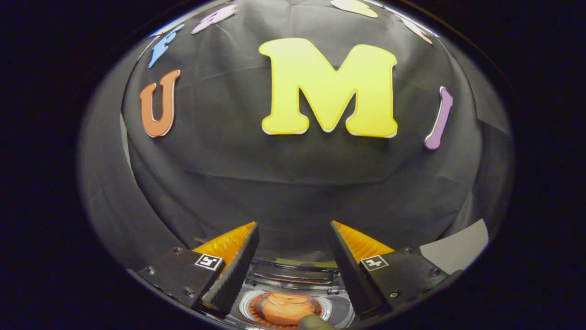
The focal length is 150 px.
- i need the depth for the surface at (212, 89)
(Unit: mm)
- 321 mm
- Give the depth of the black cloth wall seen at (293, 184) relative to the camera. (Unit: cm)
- 45.4 cm
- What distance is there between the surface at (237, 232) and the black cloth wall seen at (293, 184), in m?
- 0.339 m
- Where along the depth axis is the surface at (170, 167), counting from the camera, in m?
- 0.456 m
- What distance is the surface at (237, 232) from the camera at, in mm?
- 118 mm
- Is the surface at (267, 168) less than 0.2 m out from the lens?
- no
